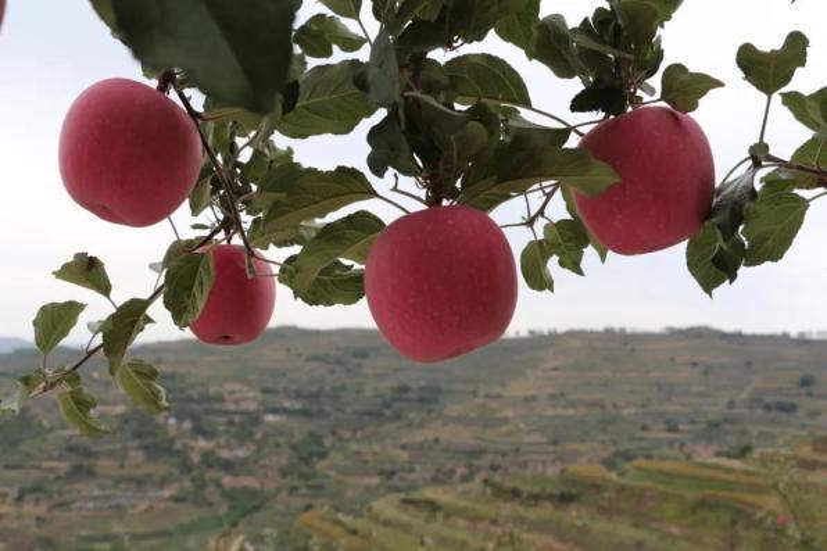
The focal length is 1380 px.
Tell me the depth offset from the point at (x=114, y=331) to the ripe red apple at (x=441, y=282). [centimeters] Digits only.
-11.5
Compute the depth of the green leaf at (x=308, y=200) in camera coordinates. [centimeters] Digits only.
72.3
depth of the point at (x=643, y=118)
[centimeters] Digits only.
76.5
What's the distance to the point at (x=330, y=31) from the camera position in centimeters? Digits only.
78.8
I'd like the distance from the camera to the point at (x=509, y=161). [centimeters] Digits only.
69.7
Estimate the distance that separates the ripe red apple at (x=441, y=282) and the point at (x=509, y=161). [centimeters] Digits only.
7.5
